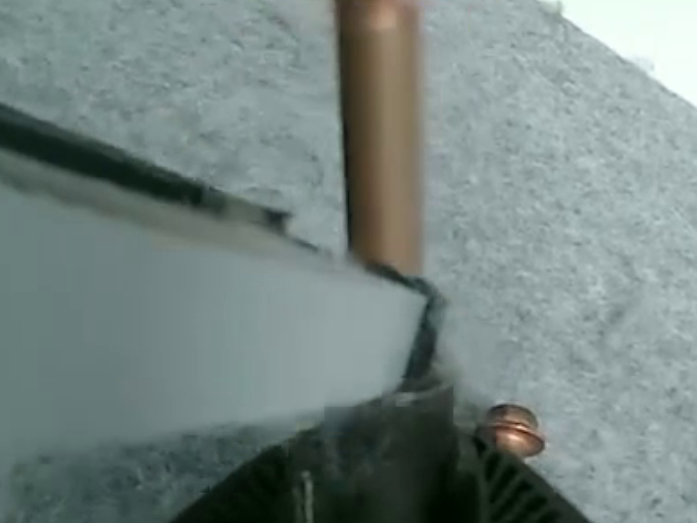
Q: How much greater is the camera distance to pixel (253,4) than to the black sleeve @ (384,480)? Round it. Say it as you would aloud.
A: Twenty-seven centimetres
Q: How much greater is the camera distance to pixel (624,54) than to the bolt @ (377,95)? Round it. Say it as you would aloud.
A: Thirty-six centimetres
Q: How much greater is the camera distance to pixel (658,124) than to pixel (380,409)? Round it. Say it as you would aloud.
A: Thirty centimetres
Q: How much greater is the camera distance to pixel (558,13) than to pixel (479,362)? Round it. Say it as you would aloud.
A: Twenty centimetres
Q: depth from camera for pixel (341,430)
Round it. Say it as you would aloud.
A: Eleven centimetres
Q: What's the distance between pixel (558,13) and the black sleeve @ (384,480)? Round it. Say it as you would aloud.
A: Forty-one centimetres
